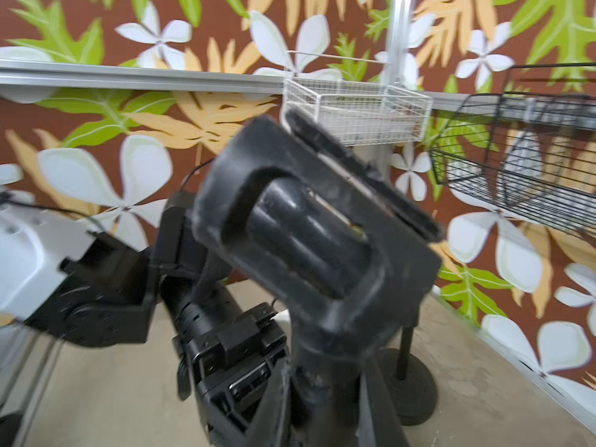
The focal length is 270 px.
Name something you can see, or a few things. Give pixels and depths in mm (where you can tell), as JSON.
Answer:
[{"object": "clip", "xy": [309, 228]}, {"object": "pole", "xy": [322, 396], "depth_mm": 71}]

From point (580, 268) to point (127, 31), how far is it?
0.774 meters

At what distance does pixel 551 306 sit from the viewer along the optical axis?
42.0cm

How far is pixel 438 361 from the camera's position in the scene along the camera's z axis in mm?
460

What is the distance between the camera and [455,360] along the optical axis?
46.1cm

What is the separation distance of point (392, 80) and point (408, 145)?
0.151 metres

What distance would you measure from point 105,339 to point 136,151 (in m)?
0.372

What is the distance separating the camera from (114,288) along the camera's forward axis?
9.01 inches

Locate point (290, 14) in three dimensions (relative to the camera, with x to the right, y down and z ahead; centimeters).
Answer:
(-1.3, -37.6, 51.8)

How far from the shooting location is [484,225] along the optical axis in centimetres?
50.5

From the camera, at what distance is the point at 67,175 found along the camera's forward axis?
0.487 meters

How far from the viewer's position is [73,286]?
21.5 centimetres

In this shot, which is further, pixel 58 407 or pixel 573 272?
pixel 58 407

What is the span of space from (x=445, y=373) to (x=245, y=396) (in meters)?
0.399

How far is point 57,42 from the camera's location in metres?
0.417

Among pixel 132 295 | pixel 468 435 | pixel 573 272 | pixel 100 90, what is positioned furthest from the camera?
pixel 100 90

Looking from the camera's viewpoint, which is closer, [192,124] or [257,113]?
[192,124]

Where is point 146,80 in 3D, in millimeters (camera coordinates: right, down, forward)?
(-244, -217, 456)
